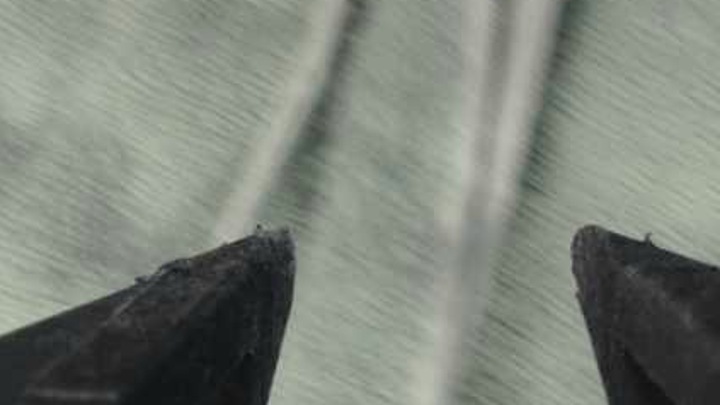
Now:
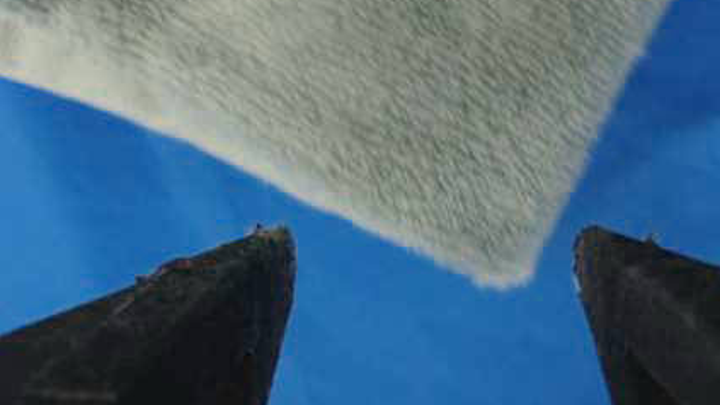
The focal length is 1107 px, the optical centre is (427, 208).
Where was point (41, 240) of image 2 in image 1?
out of view
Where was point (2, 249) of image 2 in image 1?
out of view
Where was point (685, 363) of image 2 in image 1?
on the gripper
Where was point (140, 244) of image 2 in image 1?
out of view
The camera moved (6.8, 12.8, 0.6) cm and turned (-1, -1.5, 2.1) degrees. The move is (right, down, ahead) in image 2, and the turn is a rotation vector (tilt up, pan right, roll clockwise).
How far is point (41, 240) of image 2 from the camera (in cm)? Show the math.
Match in image 1: out of view, so can't triangulate
Depth by eye ≈ 26.4 cm
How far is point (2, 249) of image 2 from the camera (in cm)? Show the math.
Match in image 1: out of view, so can't triangulate
Depth by eye ≈ 26.4 cm
